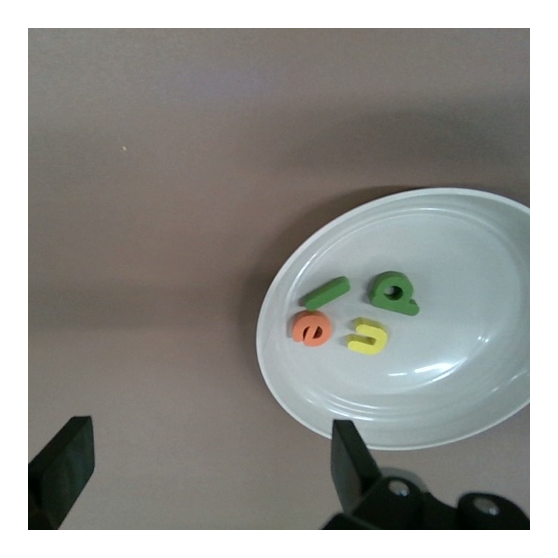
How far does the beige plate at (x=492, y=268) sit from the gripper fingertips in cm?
19.9 cm
